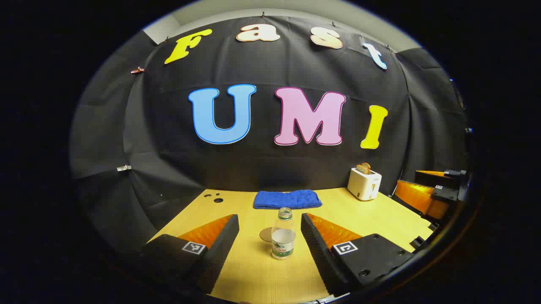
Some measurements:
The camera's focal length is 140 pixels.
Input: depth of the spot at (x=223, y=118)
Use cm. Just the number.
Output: 55.6
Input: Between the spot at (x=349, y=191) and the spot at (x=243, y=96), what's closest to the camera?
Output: spot at (x=243, y=96)
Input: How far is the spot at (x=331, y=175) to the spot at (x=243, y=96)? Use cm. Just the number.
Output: 66.7
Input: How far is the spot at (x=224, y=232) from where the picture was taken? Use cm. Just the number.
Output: 10.1
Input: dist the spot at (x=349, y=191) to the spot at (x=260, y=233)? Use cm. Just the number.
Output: 62.5
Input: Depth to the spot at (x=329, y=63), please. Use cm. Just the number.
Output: 51.4
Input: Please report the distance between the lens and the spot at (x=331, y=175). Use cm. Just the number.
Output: 74.0
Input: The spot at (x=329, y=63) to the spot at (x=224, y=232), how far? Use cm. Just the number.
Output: 82.0
